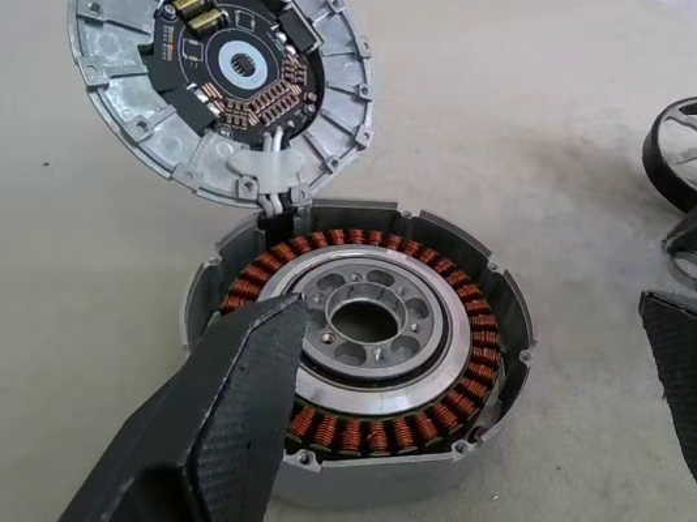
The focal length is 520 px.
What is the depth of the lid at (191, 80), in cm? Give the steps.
Actual size ≈ 7.1 cm
Edges: (85, 80), (370, 80)
Apparent size = 370 − 85 = 285 px
Distance = focal length × actual size / apparent size = 520 × 7.1 / 285 = 13.0 cm
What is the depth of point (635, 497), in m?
0.121
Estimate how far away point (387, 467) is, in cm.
9.4
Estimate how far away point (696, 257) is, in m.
0.197
